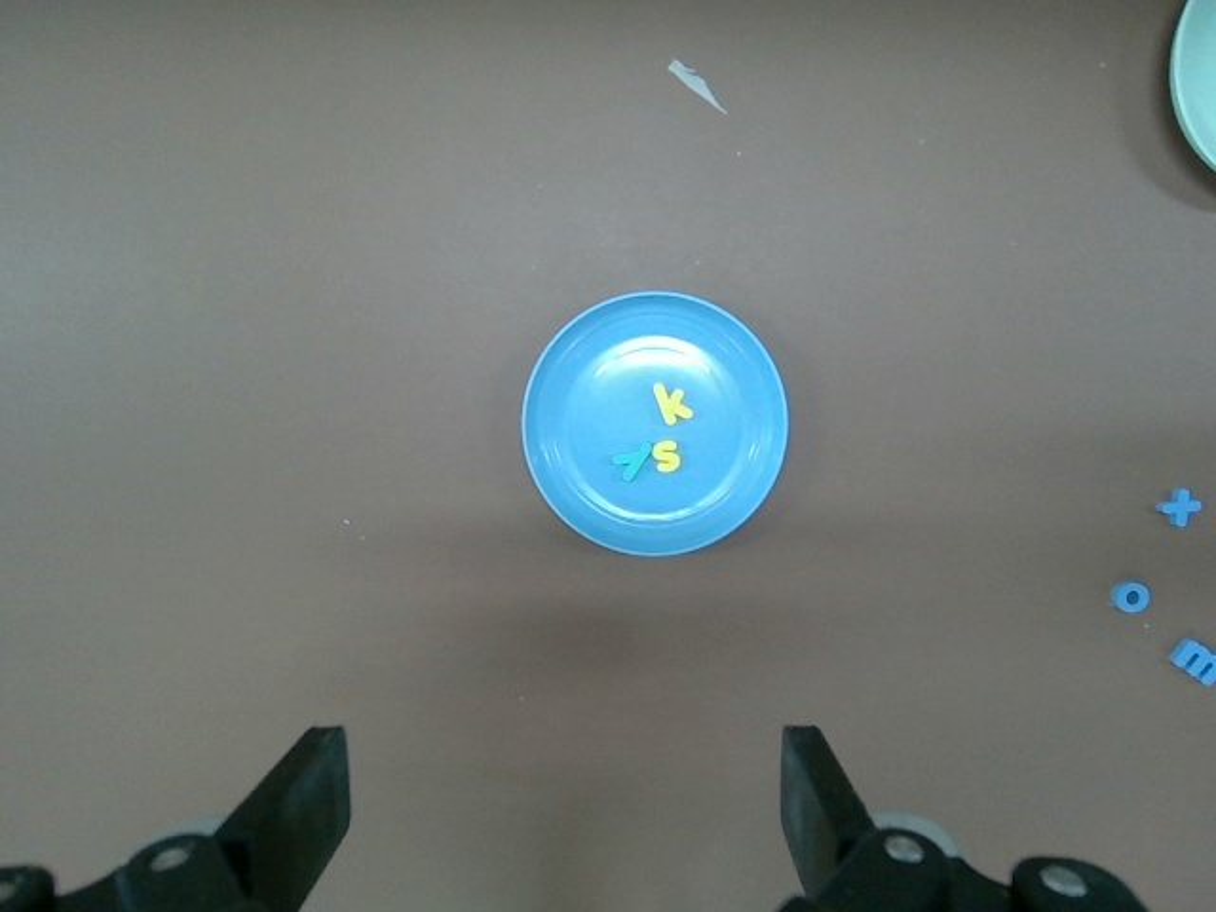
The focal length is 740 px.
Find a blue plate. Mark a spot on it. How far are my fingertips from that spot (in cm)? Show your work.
Where the fingertips would meet: pixel (567, 742), depth ≈ 16.4 cm
Blue plate: pixel (578, 487), depth ≈ 56.9 cm
Ahead = object depth − fingertip depth = 56.9 − 16.4 = 40.5 cm
Right of the fingertips ≈ -1.7 cm
Down from the fingertips ≈ -4.5 cm
Distance = √(ahead² + right² + down²) = √(40.5² + (-1.7)² + (-4.5)²) = 40.8 cm
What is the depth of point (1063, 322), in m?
0.56
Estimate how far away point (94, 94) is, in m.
0.55
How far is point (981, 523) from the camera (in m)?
0.58
